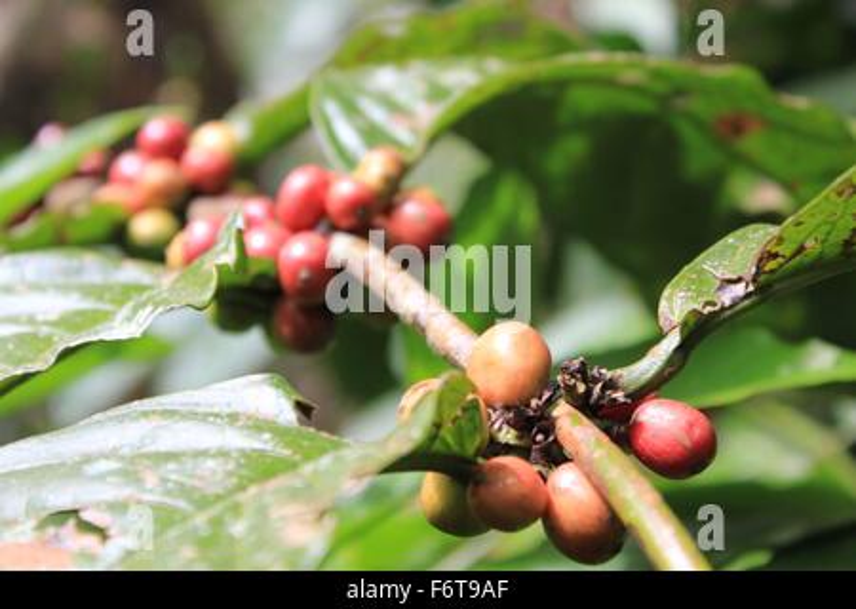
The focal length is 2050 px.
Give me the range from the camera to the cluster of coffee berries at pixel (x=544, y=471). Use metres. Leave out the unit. 0.310
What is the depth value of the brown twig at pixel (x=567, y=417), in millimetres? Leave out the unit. 307
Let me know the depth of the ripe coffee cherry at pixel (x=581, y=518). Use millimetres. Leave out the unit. 298
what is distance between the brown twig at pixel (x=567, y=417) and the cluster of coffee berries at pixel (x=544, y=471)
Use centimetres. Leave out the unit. 1.0
